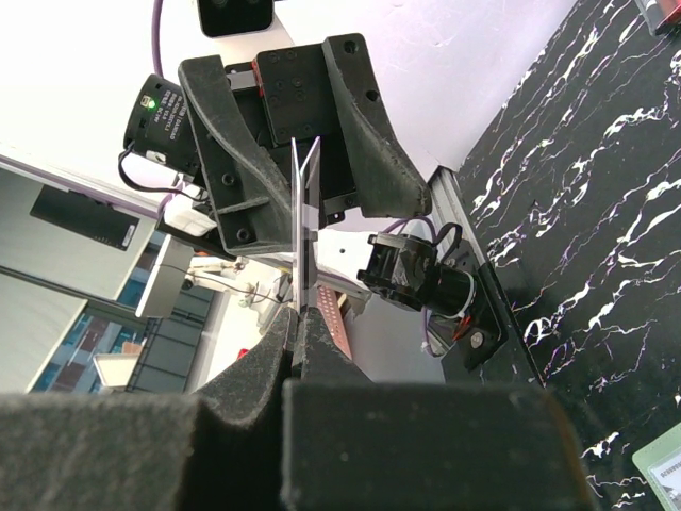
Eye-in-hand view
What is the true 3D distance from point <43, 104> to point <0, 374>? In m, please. About 2.49 m, straight-line.
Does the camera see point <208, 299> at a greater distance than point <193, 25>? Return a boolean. true
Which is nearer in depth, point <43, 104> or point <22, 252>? I'd say point <43, 104>.
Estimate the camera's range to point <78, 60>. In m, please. 0.70 m.
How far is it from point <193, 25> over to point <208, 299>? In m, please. It comes to 2.49 m.
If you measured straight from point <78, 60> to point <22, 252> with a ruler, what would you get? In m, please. My estimate is 2.94 m.
